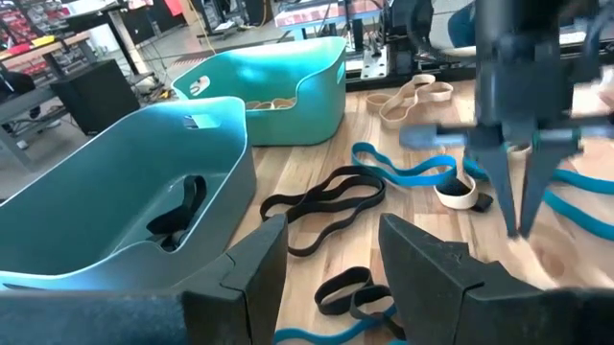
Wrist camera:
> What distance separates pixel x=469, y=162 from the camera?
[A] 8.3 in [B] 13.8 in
B
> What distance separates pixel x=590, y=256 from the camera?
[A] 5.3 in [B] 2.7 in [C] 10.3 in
C
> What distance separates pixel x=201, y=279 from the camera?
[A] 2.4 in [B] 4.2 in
A
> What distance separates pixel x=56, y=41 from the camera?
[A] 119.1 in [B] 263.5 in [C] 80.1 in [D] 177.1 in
A
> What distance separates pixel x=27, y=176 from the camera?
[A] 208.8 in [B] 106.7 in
B
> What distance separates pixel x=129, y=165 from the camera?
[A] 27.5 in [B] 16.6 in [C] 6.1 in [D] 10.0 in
B
